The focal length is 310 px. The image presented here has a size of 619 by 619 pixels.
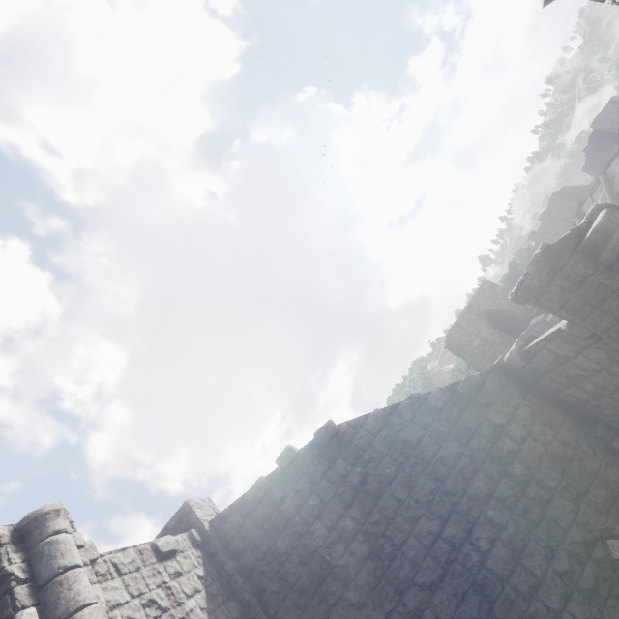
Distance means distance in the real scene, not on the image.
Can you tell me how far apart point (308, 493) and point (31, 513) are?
586 cm

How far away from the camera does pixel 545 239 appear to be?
57969mm

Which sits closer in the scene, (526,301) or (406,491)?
(526,301)

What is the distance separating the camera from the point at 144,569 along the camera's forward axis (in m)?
6.30

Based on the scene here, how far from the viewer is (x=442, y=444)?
8.16 meters

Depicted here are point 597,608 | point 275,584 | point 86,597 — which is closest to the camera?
point 86,597

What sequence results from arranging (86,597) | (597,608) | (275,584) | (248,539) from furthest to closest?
(248,539), (275,584), (597,608), (86,597)

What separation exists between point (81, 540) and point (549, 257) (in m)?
8.95

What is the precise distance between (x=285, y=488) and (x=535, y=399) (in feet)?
23.4

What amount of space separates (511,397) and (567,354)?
7.88 feet

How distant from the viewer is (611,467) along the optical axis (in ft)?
23.4

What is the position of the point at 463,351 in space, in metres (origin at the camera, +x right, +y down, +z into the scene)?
(13.84, 3.77, 27.77)

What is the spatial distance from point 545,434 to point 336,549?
19.5ft

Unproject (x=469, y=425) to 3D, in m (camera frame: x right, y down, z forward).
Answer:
(4.25, 3.07, 8.23)

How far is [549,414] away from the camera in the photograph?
7914 mm

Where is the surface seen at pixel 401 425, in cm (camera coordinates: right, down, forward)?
(258, 323, 864)

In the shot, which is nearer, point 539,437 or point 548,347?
point 548,347

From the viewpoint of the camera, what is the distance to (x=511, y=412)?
8141 millimetres

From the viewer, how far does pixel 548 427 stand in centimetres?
779

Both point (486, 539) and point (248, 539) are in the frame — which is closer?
point (486, 539)

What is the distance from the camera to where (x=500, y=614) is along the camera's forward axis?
6.41 metres

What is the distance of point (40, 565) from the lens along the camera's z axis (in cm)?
453

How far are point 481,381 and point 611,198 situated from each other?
2487 cm
